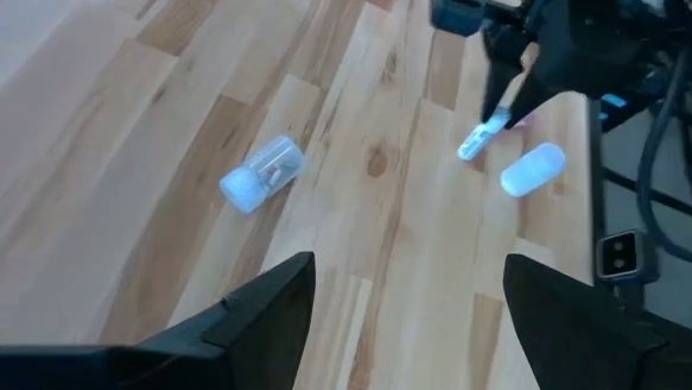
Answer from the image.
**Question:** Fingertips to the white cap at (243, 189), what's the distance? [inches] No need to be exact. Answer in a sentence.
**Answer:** The fingertips are 8 inches from the white cap at (243, 189).

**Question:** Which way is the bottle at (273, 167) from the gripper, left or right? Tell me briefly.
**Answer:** left

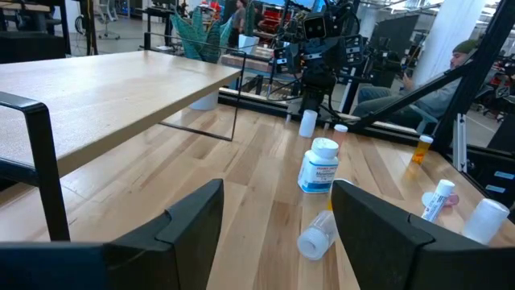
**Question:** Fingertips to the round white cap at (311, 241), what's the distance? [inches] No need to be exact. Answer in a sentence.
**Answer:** The fingertips are 8 inches from the round white cap at (311, 241).

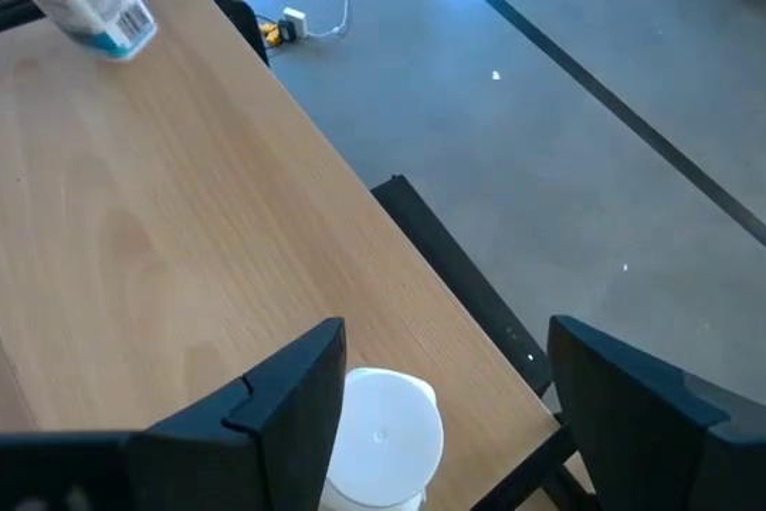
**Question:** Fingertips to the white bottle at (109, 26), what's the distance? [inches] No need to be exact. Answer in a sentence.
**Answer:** The fingertips are 12 inches from the white bottle at (109, 26).

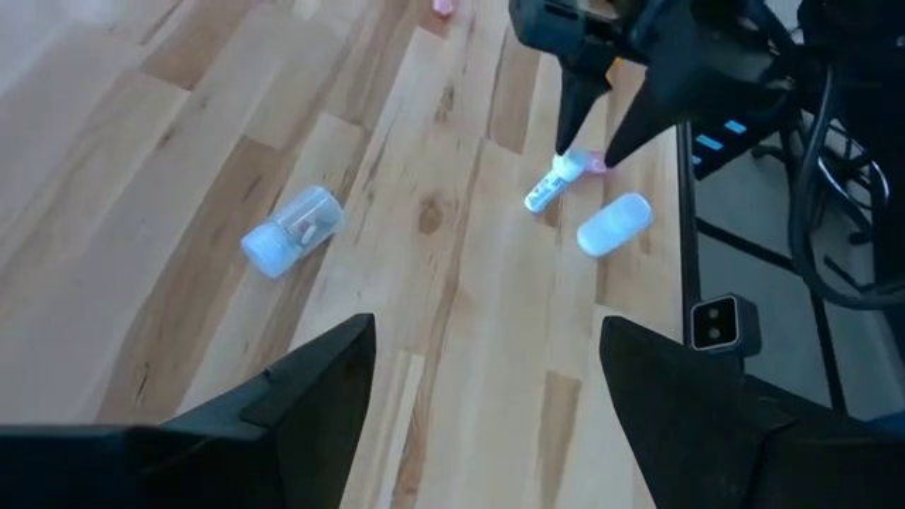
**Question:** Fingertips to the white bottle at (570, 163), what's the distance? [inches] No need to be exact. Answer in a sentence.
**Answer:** The fingertips are 11 inches from the white bottle at (570, 163).

